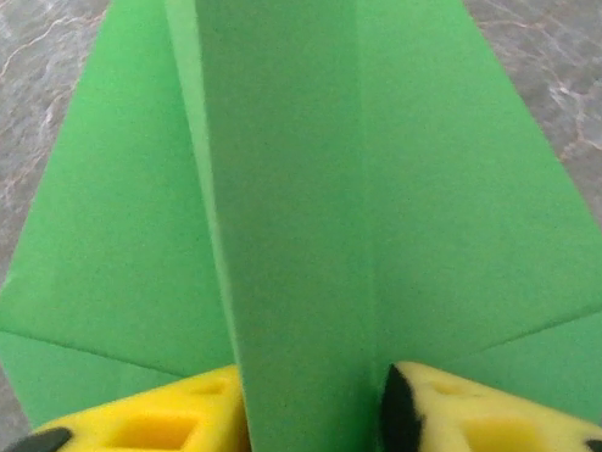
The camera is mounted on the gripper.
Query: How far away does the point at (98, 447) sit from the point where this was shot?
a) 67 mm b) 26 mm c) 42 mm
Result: a
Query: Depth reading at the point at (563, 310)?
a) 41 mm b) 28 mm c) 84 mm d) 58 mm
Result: c
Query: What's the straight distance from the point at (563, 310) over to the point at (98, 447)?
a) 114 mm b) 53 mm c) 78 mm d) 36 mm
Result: c
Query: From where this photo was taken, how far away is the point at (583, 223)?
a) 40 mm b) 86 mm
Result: b
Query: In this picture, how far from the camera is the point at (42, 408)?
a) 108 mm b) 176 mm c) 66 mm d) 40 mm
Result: a
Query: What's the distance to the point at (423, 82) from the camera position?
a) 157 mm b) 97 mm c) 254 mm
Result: b
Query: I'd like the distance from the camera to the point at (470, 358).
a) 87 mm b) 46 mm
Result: a
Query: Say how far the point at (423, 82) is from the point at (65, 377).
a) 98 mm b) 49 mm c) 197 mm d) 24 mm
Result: a
